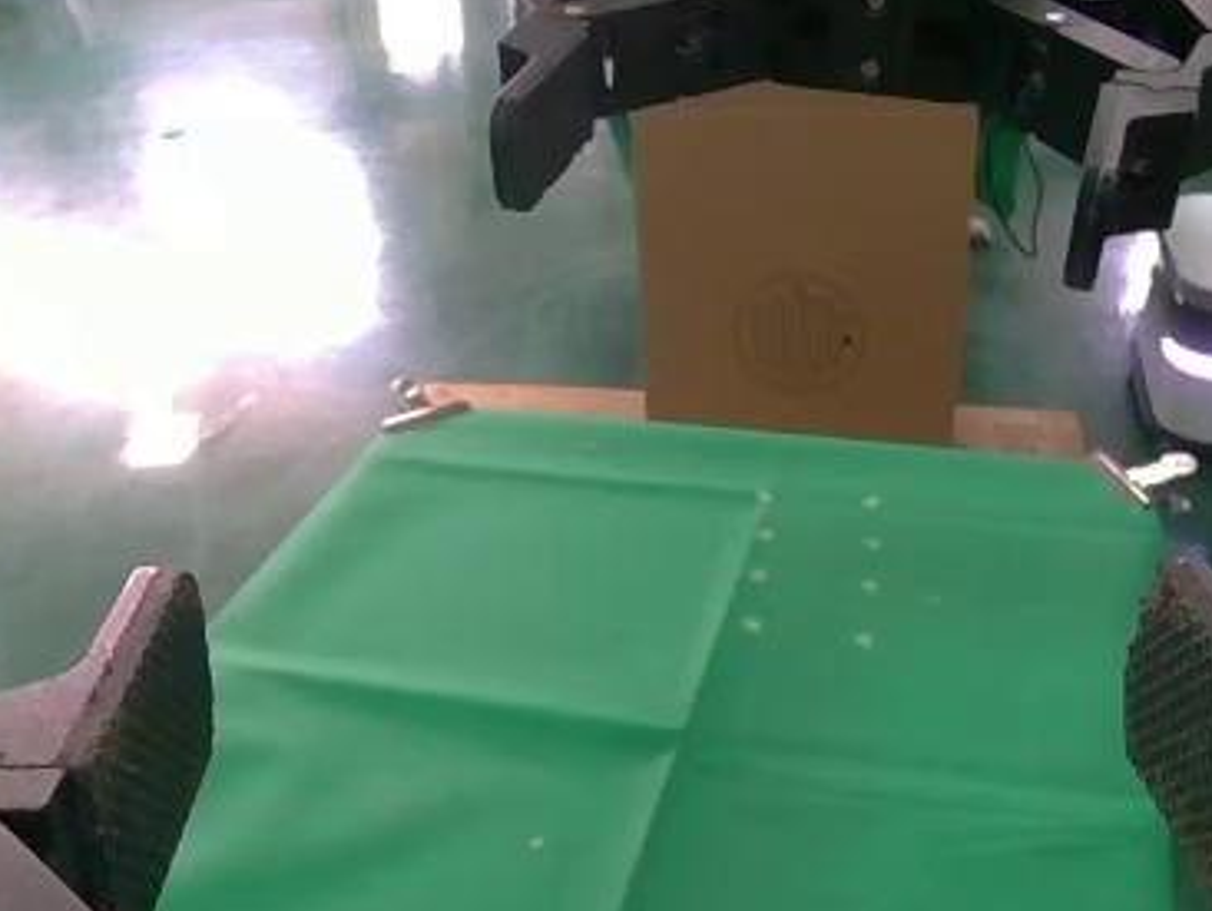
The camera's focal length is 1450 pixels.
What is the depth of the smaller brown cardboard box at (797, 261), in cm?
173.3
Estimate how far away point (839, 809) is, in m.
0.786
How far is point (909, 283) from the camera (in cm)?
173.8
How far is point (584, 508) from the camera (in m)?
1.040
